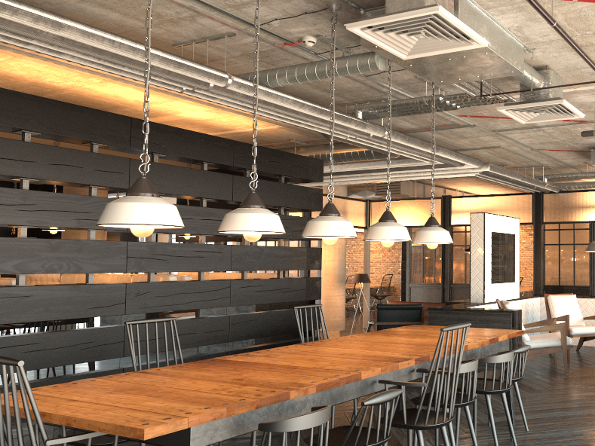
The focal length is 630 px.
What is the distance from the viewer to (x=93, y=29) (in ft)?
14.0

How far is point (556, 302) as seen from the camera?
904 centimetres

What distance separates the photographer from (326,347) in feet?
15.0

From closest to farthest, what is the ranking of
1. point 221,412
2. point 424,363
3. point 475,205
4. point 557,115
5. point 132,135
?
point 221,412
point 424,363
point 557,115
point 132,135
point 475,205

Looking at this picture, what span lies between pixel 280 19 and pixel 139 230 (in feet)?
7.11

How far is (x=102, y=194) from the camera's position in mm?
9297

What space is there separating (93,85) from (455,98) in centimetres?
354

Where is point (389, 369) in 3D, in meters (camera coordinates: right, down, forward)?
(0.53, 0.86, 3.68)

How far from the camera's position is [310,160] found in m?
8.36

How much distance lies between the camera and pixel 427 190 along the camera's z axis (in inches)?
518

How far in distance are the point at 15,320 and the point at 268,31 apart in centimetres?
303

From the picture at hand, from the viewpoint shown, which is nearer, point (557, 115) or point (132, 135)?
point (557, 115)

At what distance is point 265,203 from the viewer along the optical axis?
776 centimetres

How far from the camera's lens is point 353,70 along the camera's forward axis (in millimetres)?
4843

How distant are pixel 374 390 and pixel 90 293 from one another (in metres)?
3.36

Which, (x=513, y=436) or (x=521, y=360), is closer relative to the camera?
(x=513, y=436)

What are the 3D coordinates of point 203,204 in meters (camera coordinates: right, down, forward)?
(-0.94, -0.19, 7.27)

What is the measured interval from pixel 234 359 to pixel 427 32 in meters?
2.30

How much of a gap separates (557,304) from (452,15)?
6.92 meters

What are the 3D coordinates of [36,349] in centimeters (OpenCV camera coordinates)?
(-200, 102, 585)

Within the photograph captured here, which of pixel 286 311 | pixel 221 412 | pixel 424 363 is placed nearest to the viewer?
pixel 221 412

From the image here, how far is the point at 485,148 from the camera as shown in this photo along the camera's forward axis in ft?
29.1

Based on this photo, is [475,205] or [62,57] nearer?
[62,57]
